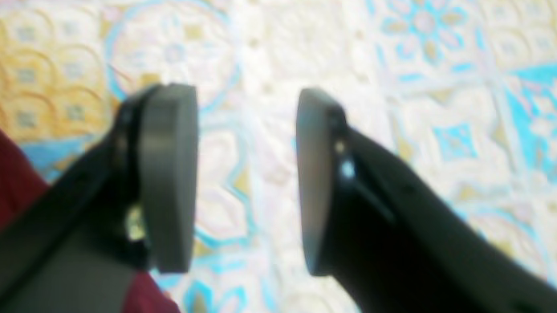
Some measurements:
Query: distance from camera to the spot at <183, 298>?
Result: Roughly 24.6 cm.
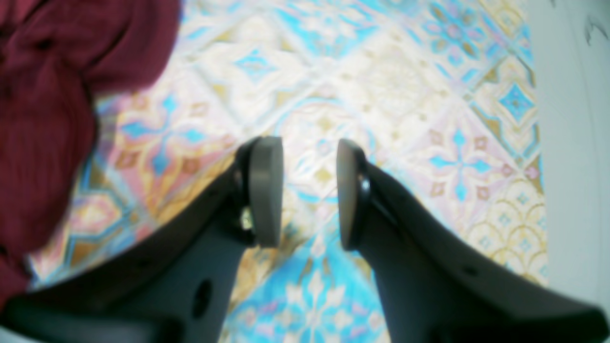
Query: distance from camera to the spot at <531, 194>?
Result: Roughly 23.9 cm.
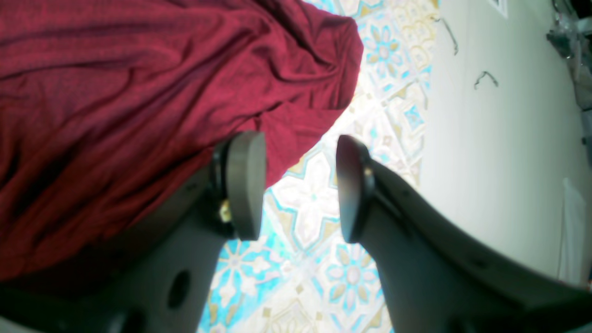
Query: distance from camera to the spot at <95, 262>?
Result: Roughly 5.3 cm.
